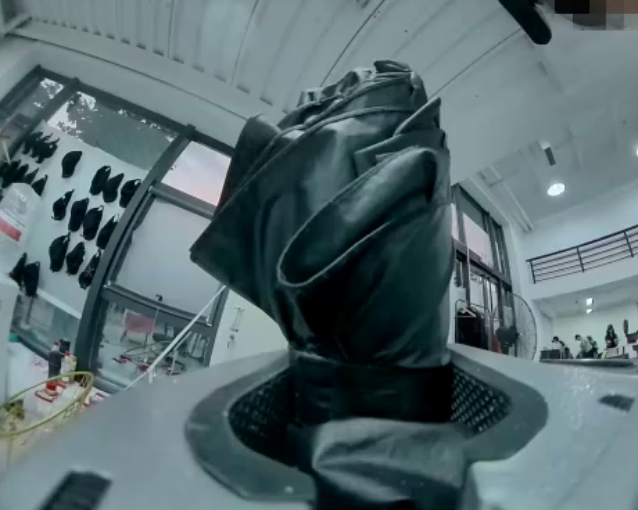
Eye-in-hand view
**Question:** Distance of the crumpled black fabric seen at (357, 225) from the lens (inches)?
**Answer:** 2.9 inches, roughly.

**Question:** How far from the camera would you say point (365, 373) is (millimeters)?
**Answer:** Maybe 76 millimeters.

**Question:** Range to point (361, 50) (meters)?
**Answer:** Point (361, 50) sits about 1.105 meters away.

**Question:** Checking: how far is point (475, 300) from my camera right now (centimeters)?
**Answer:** Estimated at 297.9 centimeters.

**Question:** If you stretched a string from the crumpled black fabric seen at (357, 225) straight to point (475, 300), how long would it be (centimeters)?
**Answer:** The distance is about 403.5 centimeters.

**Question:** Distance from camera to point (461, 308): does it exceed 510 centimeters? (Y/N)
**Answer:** N

